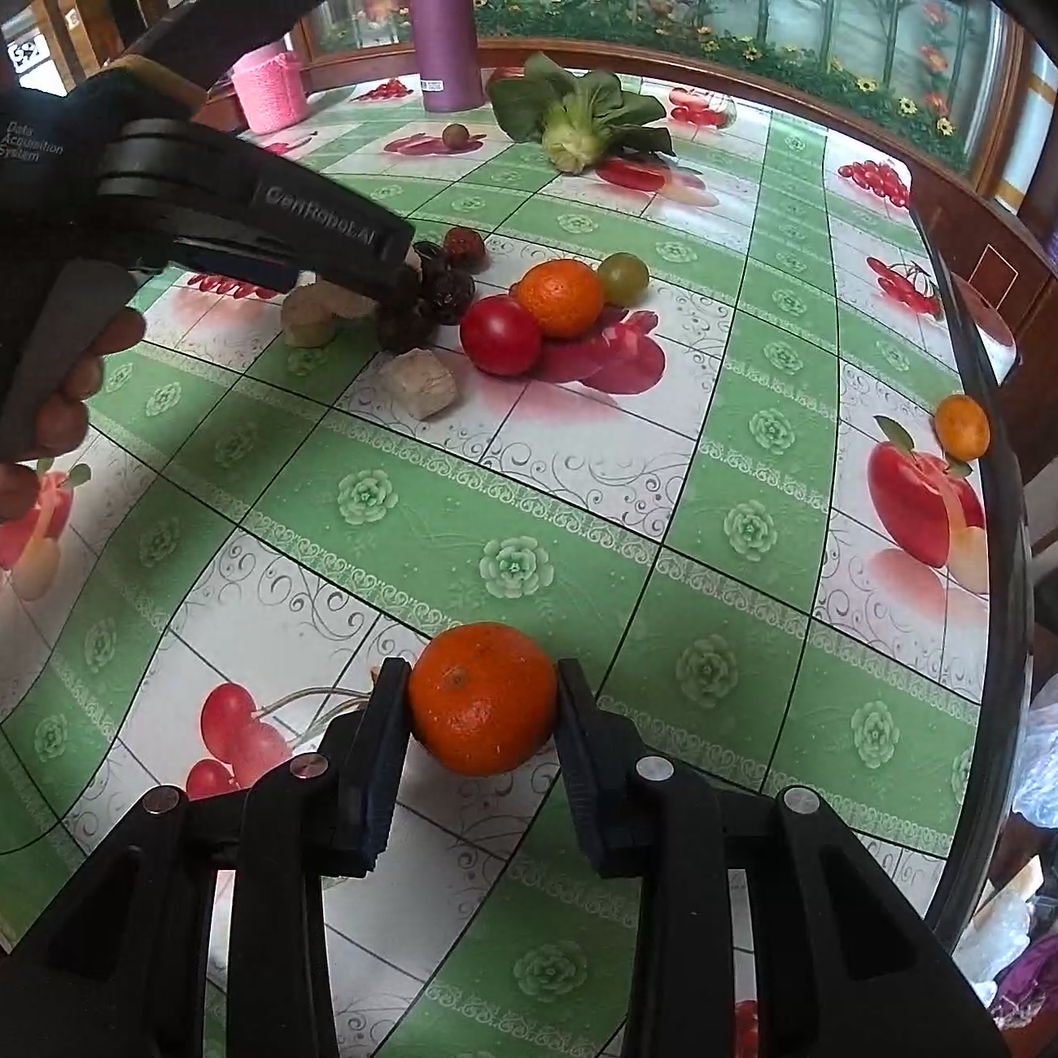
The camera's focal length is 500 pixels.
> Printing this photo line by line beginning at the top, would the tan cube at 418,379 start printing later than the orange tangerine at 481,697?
no
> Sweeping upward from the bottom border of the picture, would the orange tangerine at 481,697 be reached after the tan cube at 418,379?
no
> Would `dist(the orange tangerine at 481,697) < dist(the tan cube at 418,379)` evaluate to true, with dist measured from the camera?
yes
